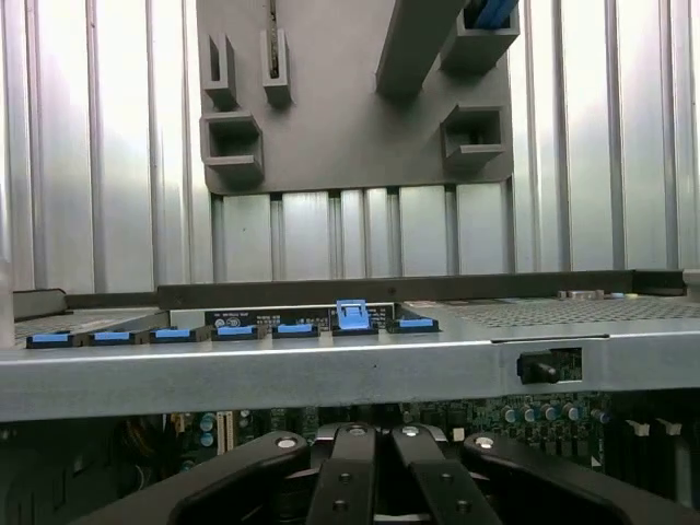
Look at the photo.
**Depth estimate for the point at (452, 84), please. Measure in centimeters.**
The camera is 29.3 cm from the point at (452, 84).

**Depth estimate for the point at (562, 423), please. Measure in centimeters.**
The camera is 27.7 cm from the point at (562, 423).

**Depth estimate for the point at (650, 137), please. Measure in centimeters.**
The camera is 30.2 cm from the point at (650, 137).

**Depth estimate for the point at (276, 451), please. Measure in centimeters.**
The camera is 9.8 cm from the point at (276, 451).

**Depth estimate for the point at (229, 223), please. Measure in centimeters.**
The camera is 29.1 cm from the point at (229, 223).

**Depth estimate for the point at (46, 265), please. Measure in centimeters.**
The camera is 28.6 cm from the point at (46, 265).

